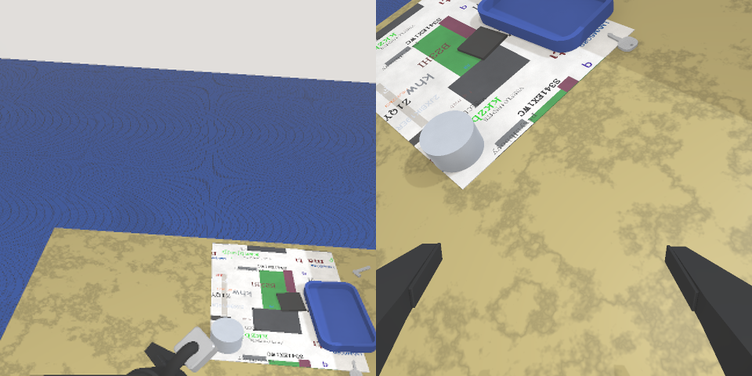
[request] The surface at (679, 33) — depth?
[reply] Approx. 443 mm.
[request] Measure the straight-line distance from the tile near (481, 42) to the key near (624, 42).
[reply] Approx. 201 mm.
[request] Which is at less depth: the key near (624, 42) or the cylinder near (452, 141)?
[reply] The cylinder.
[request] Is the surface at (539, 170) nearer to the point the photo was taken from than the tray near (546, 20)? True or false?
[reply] True.
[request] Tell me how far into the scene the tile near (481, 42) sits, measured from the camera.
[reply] Approx. 496 mm.
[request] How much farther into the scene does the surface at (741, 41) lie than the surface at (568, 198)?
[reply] Approx. 70 mm.
